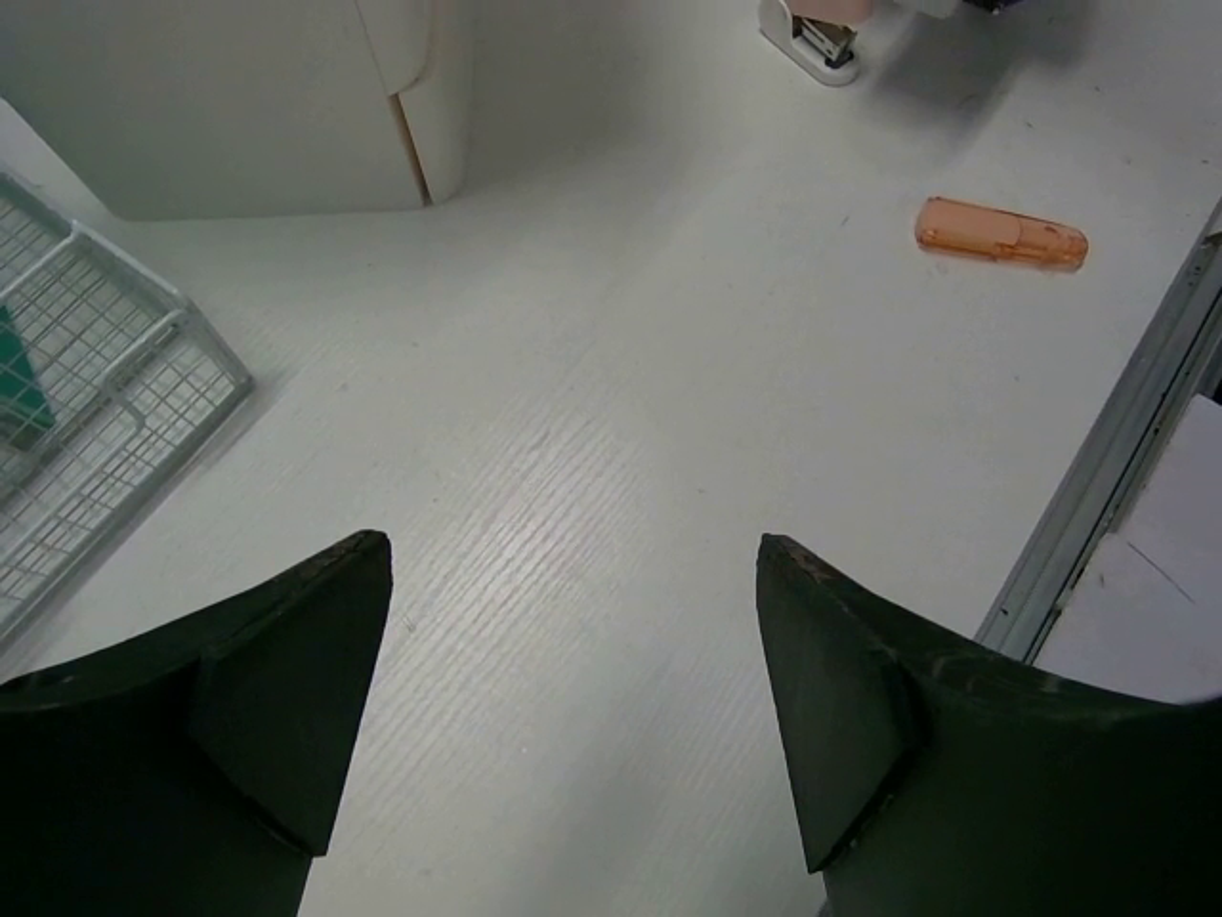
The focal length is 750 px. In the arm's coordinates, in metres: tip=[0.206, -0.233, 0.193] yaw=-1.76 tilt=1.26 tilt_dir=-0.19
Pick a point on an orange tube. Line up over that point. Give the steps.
Orange tube: pixel (951, 228)
Going straight down, the gripper lands at: (579, 662)
Offset right in the image ≈ 0.187 m
Offset up in the image ≈ 0.214 m
Image right, in the arm's axes = (cos(yaw), sin(yaw)) = (cos(-1.76), sin(-1.76)) = (-0.188, -0.982)
Image up, in the arm's axes = (-sin(yaw), cos(yaw)) = (0.982, -0.188)
Move = offset right × image right + offset up × image up = 0.187 × (-0.188, -0.982) + 0.214 × (0.982, -0.188) = (0.175, -0.224) m
Target = tip + move = (0.206, -0.233) + (0.175, -0.224) = (0.381, -0.457) m
Length of the move = √(0.175² + (-0.224)²) = 0.284 m
Lined up before the move (within 0.02 m)? 0.284 ≥ 0.02, so no
